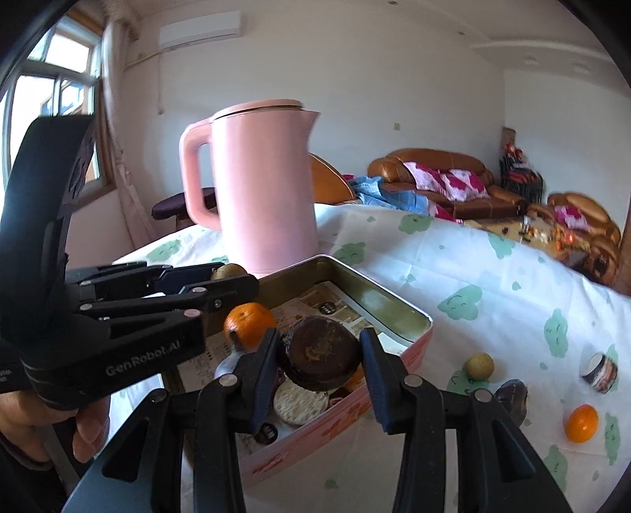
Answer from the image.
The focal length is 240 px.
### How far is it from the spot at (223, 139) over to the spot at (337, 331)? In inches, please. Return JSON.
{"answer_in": 10.1}

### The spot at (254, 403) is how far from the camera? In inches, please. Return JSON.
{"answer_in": 2.7}

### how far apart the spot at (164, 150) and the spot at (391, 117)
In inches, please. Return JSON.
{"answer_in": 95.8}

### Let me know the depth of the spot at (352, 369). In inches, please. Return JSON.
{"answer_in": 4.0}

